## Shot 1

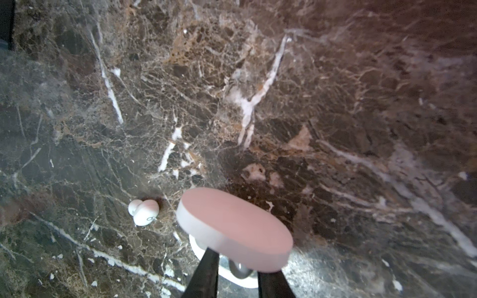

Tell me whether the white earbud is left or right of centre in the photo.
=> left
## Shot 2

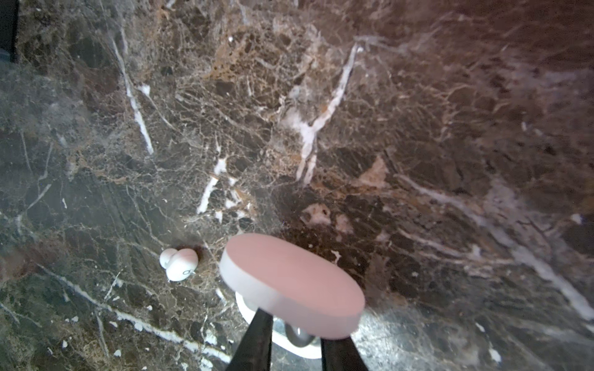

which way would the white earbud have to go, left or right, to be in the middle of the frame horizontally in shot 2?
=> right
